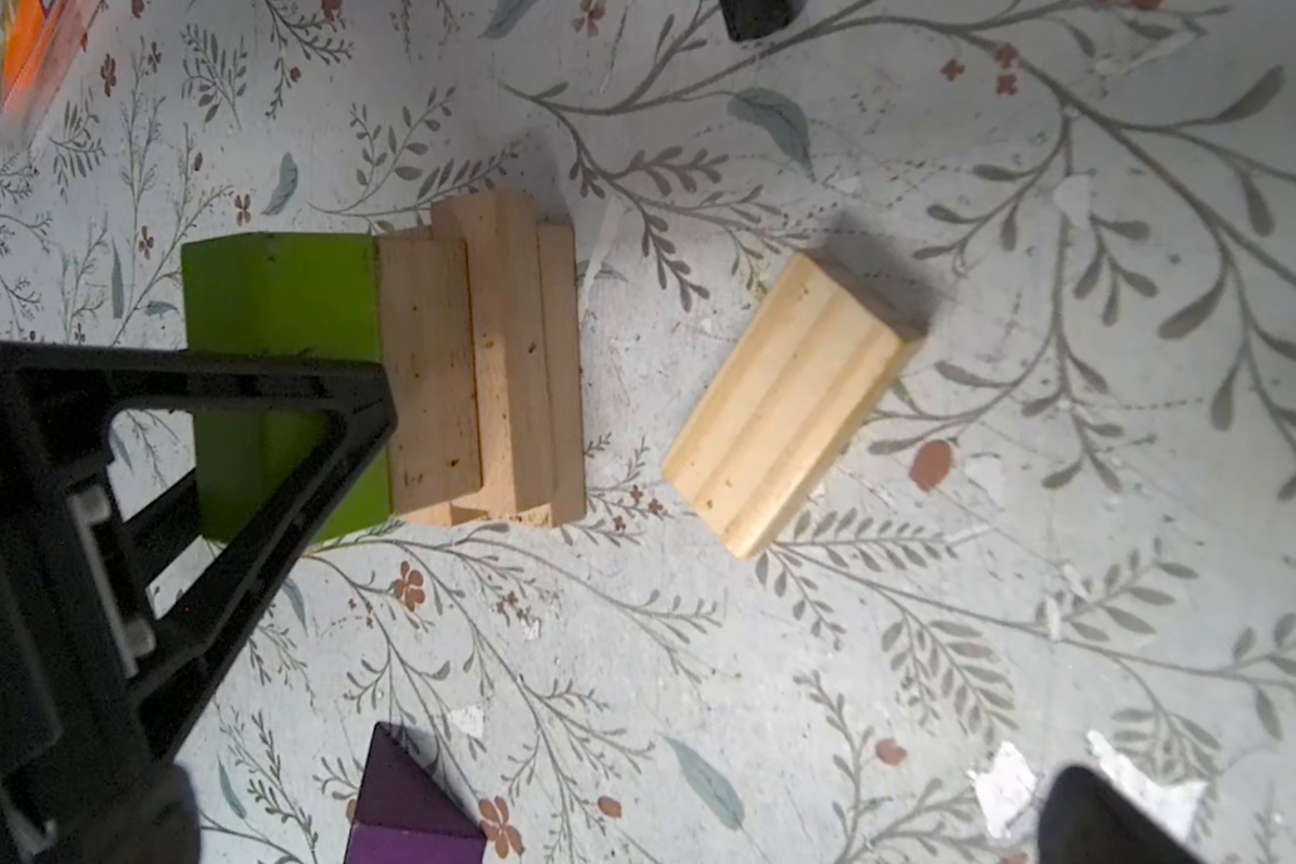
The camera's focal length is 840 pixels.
1. Consider two statements: the purple block at <417, 847> is to the right of the plain wooden block at <818, 356>, and the purple block at <417, 847> is to the left of the plain wooden block at <818, 356>. Which statement holds, the first claim or the second claim?
The second claim.
2. To guard the purple block at <417, 847> against a sideways collision with the plain wooden block at <818, 356>, on which side of the purple block at <417, 847> should a bumper go, left or right?
Right.
3. Would an on-camera flash light the green block at <282, 294> less strongly than the purple block at <417, 847>?
No.
